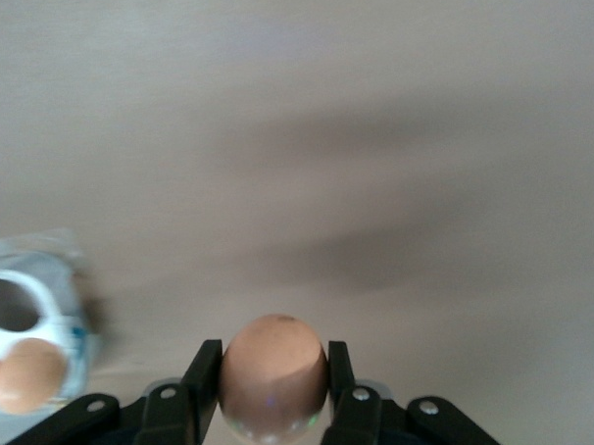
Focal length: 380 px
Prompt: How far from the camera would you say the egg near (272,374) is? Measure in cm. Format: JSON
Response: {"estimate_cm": 14.2}

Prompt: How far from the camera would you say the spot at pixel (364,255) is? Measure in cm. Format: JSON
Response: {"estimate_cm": 27.5}

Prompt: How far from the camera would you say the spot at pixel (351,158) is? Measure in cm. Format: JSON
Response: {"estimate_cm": 25.0}

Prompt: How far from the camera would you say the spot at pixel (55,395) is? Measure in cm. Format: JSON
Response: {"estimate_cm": 24.2}

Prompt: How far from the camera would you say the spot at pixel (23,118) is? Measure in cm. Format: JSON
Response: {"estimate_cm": 22.9}

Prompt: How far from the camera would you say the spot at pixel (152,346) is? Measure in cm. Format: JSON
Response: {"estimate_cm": 29.0}

